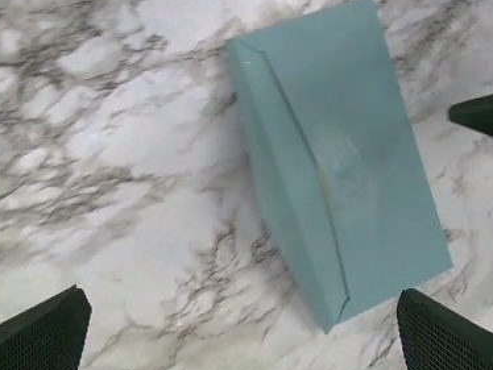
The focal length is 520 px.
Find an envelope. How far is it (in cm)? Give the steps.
Pixel: (347, 206)
Endpoints: (291, 20), (377, 304)
Size in pixels = √((377 - 291)² + (304 - 20)²) = 297 px
Real size ≈ 21.9 cm
Depth = focal length × real size / size in pixels = 520 × 21.9 / 297 = 38.3 cm
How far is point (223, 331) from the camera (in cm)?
37.2
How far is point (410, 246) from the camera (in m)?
0.405
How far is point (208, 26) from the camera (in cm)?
34.5
